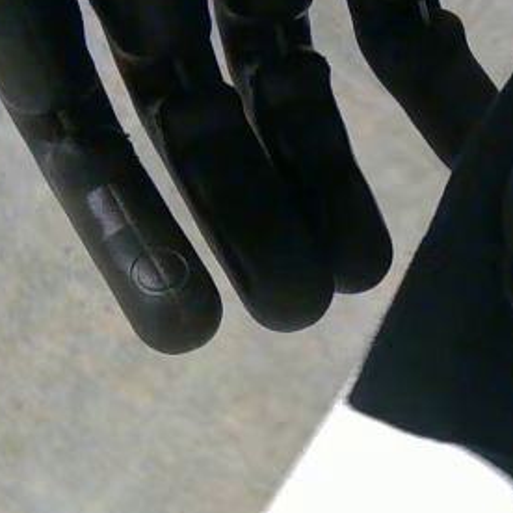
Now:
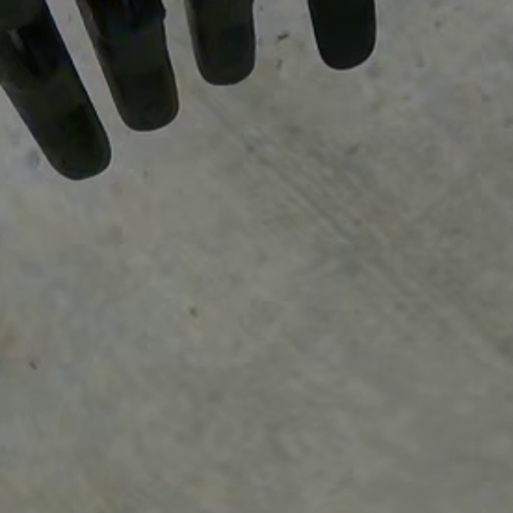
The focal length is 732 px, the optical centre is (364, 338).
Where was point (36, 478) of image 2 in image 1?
out of view
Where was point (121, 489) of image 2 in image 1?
[37, 268]
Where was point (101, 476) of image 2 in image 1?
[14, 258]
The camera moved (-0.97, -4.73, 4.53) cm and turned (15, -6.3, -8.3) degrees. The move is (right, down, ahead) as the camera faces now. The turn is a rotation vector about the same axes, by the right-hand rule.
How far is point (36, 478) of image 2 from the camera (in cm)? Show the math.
Match in image 1: out of view, so can't triangulate
Estimated depth ≈ 53.3 cm
